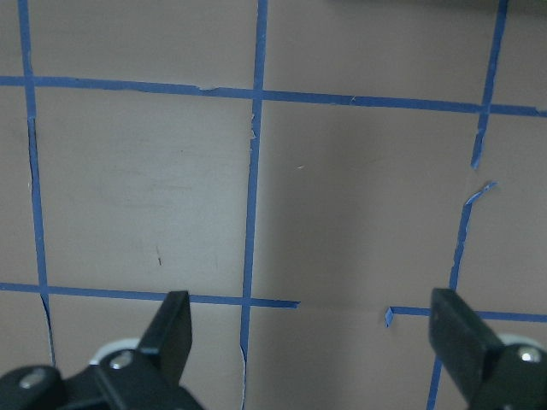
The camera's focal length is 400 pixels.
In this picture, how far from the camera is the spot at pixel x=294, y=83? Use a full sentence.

The distance from the camera to the spot at pixel x=294, y=83 comes out to 415 millimetres.

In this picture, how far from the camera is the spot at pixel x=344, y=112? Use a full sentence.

The distance from the camera to the spot at pixel x=344, y=112 comes out to 421 millimetres.

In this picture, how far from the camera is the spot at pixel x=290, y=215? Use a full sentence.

The distance from the camera to the spot at pixel x=290, y=215 comes out to 448 millimetres.

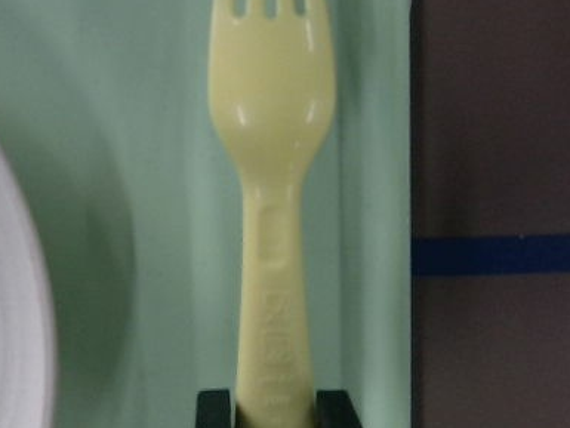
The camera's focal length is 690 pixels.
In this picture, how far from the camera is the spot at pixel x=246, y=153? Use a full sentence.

The distance from the camera to the spot at pixel x=246, y=153 comes out to 158 millimetres.

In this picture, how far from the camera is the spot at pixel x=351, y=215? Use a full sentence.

The distance from the camera to the spot at pixel x=351, y=215 comes out to 178 millimetres.

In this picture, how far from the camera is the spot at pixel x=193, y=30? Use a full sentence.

The distance from the camera to the spot at pixel x=193, y=30 comes out to 173 millimetres.

